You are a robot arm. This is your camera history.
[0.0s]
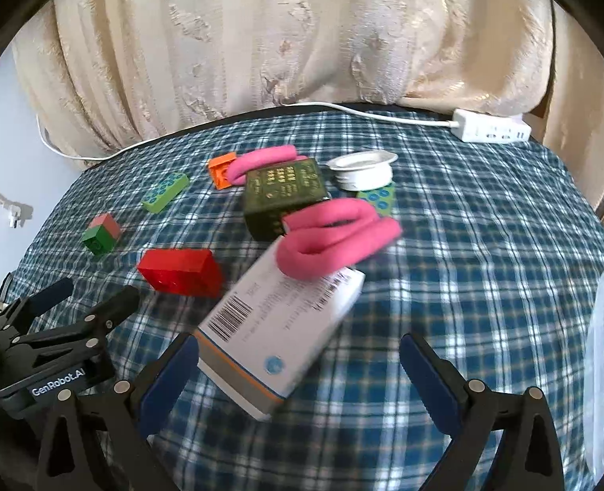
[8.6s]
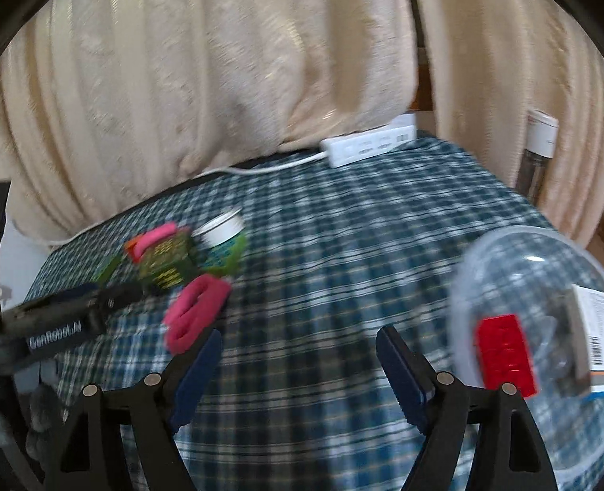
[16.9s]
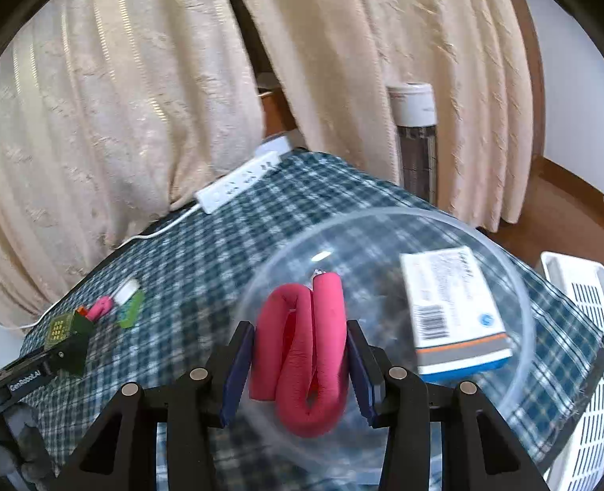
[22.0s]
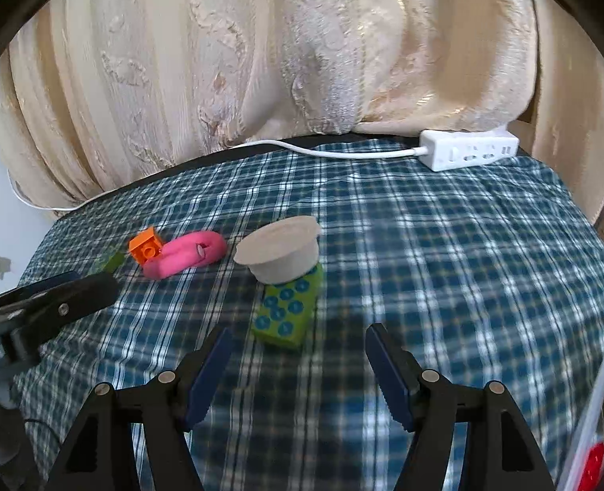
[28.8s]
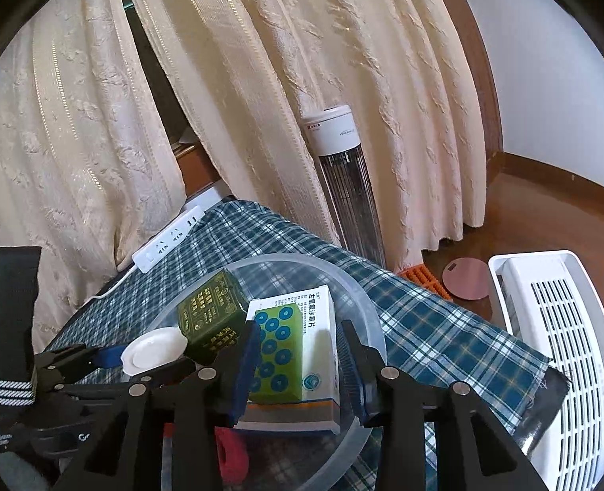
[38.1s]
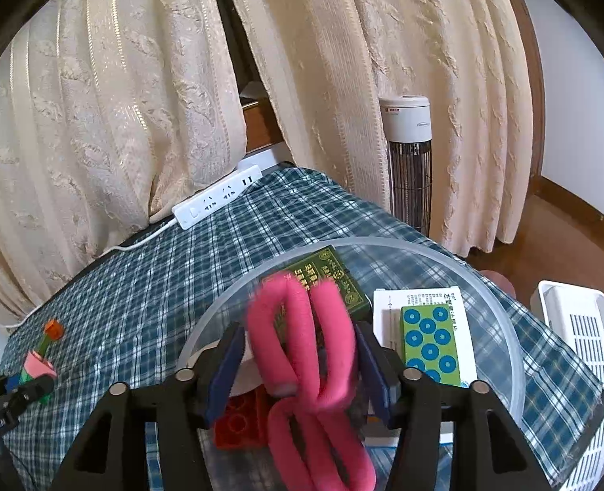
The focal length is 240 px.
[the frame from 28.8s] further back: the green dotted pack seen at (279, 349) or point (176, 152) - Point (176, 152)
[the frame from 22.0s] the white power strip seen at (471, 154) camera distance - 9 in
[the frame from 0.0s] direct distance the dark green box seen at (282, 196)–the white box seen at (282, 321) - 4 in
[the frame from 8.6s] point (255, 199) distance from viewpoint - 14 in
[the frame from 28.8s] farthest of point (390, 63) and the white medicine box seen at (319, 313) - Point (390, 63)
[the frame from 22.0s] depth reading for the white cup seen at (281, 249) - 6 in
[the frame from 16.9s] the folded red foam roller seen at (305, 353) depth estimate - 4 in
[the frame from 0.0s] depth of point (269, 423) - 4 in
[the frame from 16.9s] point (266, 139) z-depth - 21 in
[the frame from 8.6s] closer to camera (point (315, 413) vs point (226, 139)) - Point (315, 413)
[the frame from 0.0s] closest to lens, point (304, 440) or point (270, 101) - Point (304, 440)
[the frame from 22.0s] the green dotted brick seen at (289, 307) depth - 6 in
